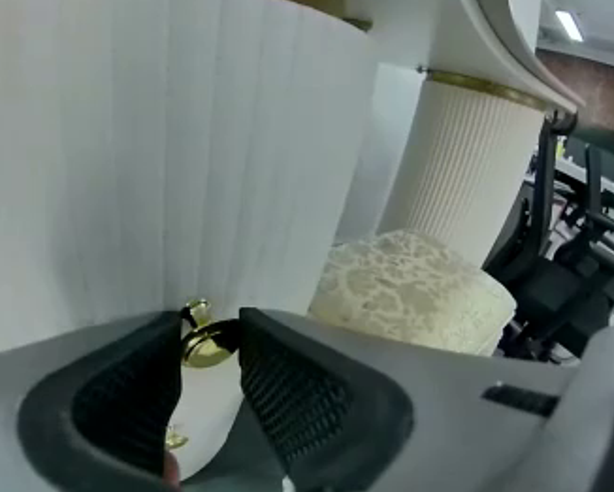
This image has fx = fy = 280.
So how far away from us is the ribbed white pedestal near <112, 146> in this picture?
5.9 cm
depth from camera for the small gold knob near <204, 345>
11.0 cm
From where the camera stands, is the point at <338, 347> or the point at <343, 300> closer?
The point at <338, 347>
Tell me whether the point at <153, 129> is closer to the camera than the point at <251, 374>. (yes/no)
Yes
